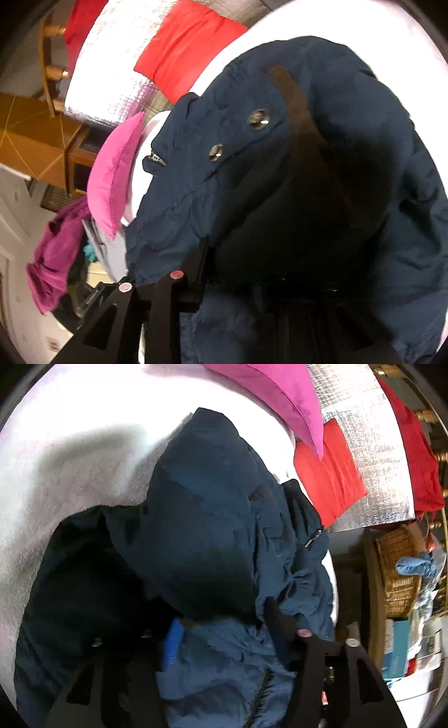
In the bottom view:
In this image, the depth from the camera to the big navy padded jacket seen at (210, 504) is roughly 10.6 centimetres.
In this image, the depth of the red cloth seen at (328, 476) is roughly 49.1 centimetres.
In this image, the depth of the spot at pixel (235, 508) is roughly 11.6 centimetres.
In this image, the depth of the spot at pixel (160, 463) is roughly 9.9 centimetres.
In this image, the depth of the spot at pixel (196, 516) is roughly 9.8 centimetres.
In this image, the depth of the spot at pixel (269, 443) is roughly 25.5 centimetres.
